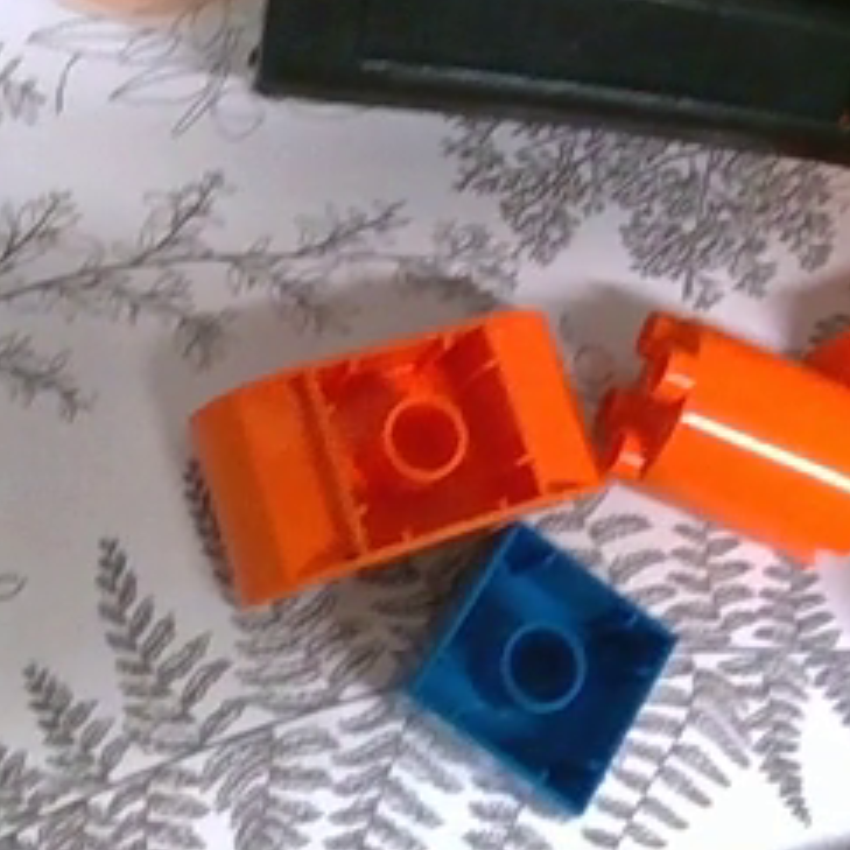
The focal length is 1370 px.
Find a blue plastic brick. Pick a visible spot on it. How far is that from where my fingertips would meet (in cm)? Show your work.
Where the fingertips would meet: at (531, 728), depth ≈ 9.4 cm
Blue plastic brick: at (543, 662), depth ≈ 21.0 cm
Forward = object depth - fingertip depth = 21.0 - 9.4 = 11.6 cm
Right of the fingertips ≈ 0.4 cm
Down from the fingertips ≈ 3.2 cm
Straight-line distance = √(forward² + right² + down²) = √(11.6² + 0.4² + 3.2²) = 12.0 cm
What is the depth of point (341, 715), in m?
0.21
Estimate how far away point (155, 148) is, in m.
0.24
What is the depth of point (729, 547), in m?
0.24
